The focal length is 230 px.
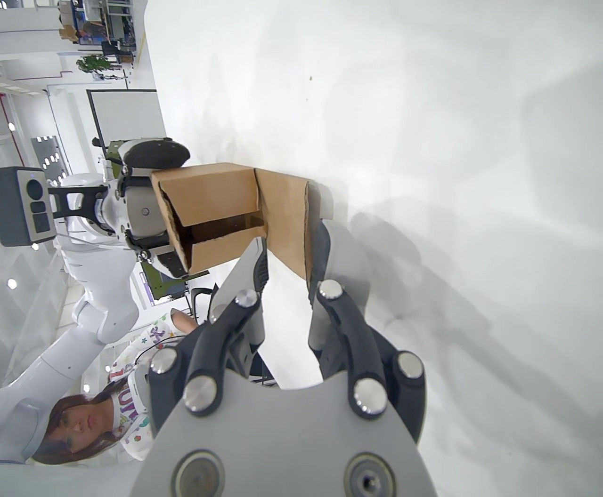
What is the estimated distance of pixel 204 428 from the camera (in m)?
0.049

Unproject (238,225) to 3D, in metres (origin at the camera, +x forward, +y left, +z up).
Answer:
(0.210, 0.057, 0.007)

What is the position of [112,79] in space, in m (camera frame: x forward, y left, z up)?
(3.855, 3.445, 2.812)

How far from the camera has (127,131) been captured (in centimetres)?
127.0

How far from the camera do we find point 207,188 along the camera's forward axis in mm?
174

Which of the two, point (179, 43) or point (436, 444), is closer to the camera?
point (436, 444)

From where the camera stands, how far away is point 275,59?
0.471ft

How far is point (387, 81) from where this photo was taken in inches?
3.46

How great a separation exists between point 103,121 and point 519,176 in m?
1.758

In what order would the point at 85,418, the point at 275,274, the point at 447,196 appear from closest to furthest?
the point at 447,196 → the point at 275,274 → the point at 85,418

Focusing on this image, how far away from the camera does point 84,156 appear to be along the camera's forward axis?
466.0cm

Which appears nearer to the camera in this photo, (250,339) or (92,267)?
(250,339)

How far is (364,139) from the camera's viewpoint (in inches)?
4.11

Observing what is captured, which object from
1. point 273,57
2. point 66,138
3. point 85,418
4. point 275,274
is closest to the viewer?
point 273,57

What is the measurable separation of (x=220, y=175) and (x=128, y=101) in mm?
1537

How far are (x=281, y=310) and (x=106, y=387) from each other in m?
0.973

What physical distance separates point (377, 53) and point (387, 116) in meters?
0.025

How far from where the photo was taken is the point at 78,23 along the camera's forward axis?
2968mm

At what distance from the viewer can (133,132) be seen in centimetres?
128.2

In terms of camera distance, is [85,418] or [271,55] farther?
[85,418]

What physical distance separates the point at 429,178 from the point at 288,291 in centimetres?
17.3

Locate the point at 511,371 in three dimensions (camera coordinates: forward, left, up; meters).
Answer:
(0.075, -0.080, -0.052)
